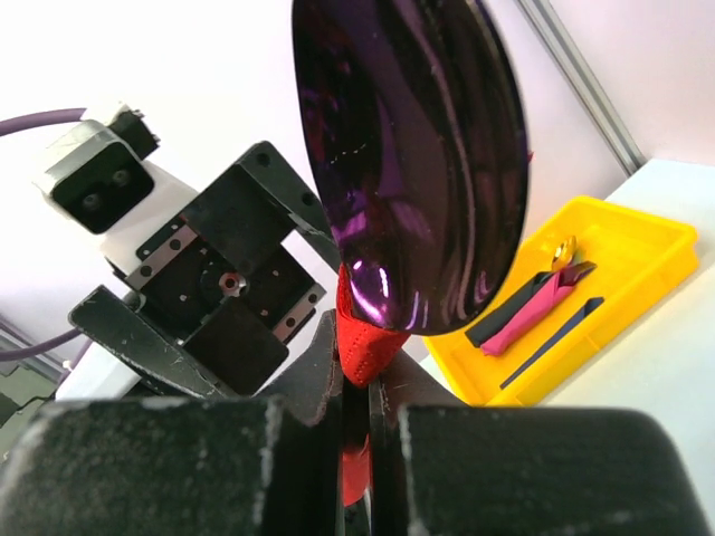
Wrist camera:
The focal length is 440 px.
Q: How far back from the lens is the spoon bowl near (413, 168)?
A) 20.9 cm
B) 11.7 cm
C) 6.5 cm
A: C
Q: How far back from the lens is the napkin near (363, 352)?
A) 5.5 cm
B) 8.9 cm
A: B
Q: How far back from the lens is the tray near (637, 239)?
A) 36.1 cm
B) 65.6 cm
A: B
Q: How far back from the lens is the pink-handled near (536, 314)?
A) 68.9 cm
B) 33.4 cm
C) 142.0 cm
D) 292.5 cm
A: A
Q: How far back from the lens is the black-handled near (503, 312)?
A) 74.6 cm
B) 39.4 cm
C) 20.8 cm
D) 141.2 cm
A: A
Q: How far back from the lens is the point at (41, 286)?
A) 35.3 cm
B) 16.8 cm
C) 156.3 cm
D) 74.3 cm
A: D
